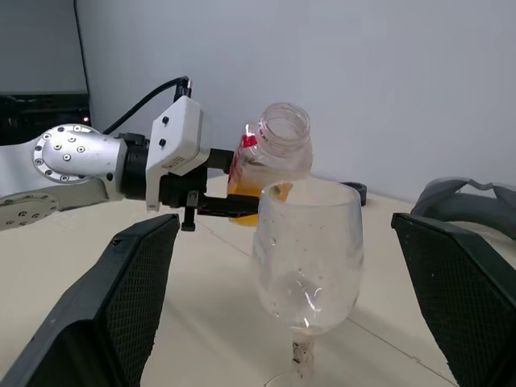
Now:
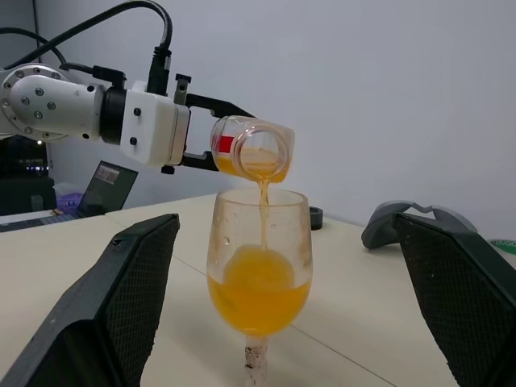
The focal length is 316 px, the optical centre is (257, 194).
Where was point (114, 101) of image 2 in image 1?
moved
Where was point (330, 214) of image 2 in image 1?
[375, 190]
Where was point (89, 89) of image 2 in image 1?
moved
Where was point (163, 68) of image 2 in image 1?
moved
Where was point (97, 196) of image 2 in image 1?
hidden
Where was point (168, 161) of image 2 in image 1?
moved
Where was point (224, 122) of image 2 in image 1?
moved
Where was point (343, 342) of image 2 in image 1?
[392, 334]
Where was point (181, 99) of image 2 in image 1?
moved
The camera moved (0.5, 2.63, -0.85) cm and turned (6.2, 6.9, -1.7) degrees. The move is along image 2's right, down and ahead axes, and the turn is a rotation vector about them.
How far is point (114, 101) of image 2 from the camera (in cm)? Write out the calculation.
Same point in image 1: it moved, so can't triangulate
Depth: about 24.3 cm
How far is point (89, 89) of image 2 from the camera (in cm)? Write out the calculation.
Same point in image 1: it moved, so can't triangulate
Depth: about 23.9 cm
